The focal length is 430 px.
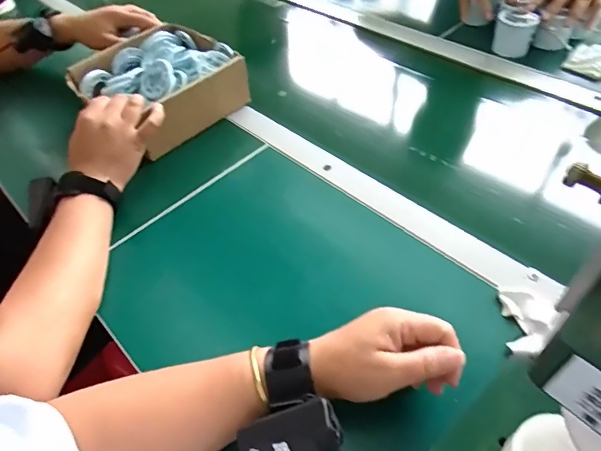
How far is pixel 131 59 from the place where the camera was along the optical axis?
0.677 m

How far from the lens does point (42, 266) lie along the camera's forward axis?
42.3 centimetres

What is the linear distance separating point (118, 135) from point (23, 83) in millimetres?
391

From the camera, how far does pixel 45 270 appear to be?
41.9cm

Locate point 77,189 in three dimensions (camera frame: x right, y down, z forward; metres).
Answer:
(-0.250, -0.041, 0.479)

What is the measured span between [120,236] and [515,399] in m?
0.425

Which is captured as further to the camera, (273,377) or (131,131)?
(131,131)

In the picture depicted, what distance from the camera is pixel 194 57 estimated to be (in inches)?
25.42

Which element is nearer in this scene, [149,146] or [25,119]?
[149,146]

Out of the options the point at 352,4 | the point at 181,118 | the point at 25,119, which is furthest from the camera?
the point at 352,4

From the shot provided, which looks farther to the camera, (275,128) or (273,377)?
(275,128)

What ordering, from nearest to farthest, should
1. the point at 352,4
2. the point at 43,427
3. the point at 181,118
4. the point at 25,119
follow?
the point at 43,427 < the point at 181,118 < the point at 25,119 < the point at 352,4

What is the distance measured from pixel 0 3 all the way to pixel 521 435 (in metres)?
1.272

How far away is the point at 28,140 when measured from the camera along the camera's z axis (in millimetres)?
814

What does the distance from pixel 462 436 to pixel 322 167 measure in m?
0.346

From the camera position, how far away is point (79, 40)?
2.466 feet

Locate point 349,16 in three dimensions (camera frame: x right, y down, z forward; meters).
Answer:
(0.118, -0.508, 1.056)

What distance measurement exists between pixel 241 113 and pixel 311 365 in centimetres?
43.1

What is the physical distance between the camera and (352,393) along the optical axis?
310mm

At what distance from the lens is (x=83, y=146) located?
1.631ft

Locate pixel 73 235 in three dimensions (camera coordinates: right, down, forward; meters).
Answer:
(-0.240, 0.011, 0.451)

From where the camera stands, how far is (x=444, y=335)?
0.326m

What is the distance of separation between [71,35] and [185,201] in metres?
0.436
